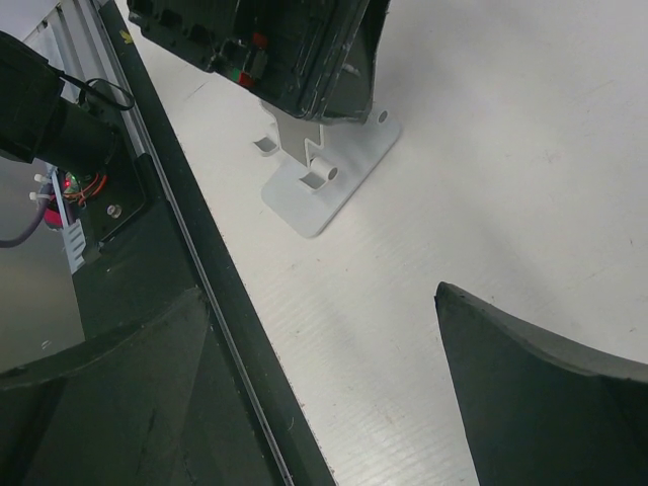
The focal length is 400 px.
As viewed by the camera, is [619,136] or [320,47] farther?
[619,136]

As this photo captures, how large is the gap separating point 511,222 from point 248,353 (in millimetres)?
203

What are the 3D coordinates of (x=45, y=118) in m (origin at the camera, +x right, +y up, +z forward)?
(-0.237, 0.109, 0.331)

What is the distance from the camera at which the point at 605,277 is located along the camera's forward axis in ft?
0.71

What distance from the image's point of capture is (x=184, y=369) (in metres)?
0.12

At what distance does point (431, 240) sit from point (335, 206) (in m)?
0.08

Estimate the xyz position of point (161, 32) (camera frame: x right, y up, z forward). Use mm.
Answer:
(-69, 91, 166)

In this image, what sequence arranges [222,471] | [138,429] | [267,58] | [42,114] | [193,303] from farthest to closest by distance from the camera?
1. [42,114]
2. [222,471]
3. [267,58]
4. [193,303]
5. [138,429]

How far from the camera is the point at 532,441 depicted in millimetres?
82

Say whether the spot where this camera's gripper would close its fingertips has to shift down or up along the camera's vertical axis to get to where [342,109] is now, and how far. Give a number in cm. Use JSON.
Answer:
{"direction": "up", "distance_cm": 8.5}

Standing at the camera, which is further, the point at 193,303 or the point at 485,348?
the point at 193,303

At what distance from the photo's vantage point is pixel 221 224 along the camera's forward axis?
33.6cm

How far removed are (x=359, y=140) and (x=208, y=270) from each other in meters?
0.16

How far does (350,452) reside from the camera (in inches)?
9.72

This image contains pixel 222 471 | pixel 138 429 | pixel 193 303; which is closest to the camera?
pixel 138 429

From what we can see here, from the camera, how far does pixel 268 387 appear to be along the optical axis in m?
0.28

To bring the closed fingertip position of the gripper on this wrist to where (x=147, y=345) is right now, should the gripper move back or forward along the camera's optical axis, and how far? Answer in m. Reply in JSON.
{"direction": "back", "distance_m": 0.051}

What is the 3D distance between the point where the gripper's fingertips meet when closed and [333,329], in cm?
12.9

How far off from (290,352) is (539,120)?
228 mm

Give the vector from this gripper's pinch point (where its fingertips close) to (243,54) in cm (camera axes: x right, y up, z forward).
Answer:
(-3.0, 9.2, 0.0)

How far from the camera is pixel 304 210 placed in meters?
0.31

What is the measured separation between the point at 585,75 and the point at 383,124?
13.3 cm

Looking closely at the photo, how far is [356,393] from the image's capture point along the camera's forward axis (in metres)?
0.26

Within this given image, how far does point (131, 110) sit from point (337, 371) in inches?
14.04

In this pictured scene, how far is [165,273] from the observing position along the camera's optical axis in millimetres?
342

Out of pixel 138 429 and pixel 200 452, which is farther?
pixel 200 452

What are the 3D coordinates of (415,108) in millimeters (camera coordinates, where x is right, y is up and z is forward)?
(67, 103, 292)
